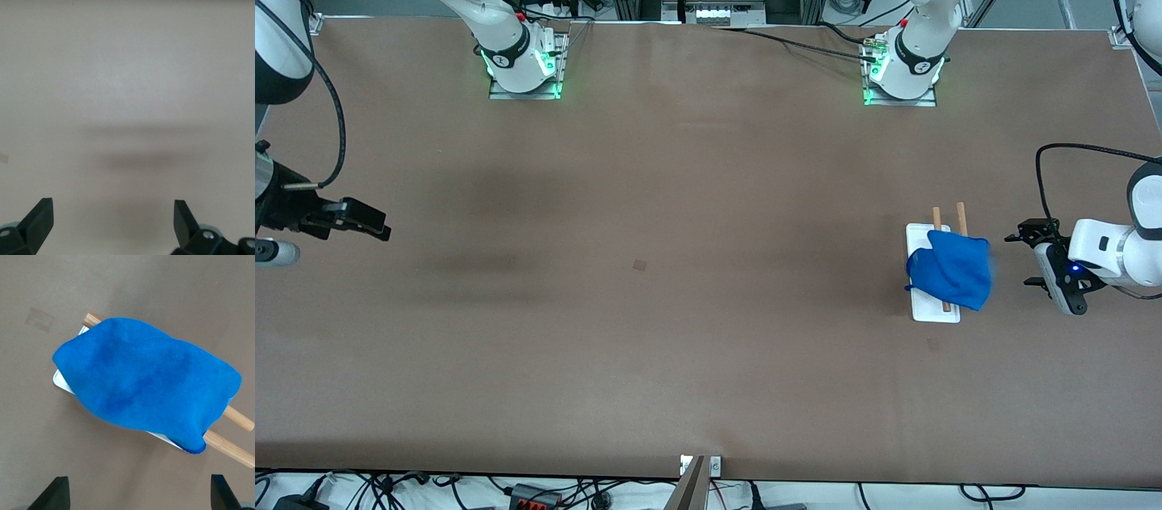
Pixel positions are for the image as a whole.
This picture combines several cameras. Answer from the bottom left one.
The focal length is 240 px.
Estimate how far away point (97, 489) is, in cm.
34.3
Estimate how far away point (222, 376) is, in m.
0.23
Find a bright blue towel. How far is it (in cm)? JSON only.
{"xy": [149, 381], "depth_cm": 20.4}
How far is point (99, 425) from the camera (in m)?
0.34
